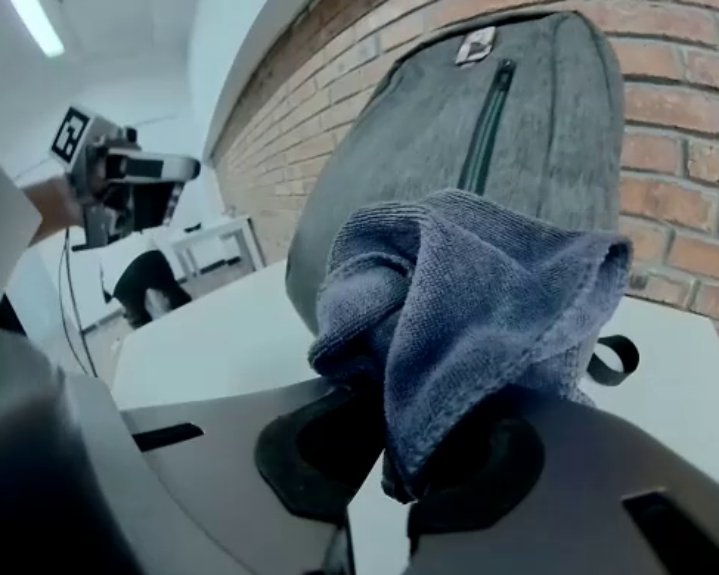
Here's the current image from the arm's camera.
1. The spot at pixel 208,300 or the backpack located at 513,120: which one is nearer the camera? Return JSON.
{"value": "backpack located at 513,120"}
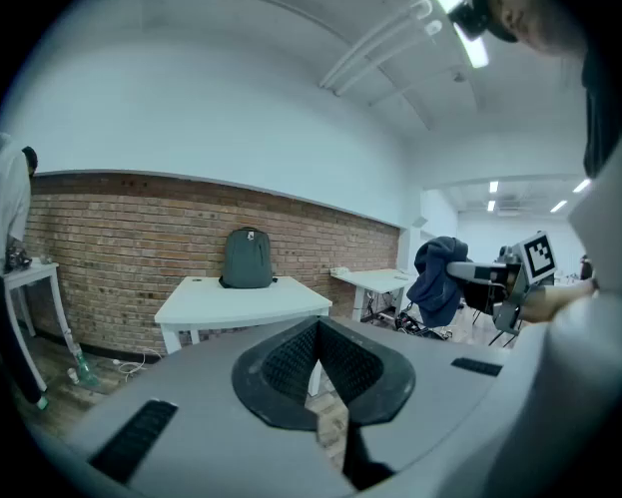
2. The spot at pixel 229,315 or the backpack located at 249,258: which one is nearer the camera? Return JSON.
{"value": "spot at pixel 229,315"}
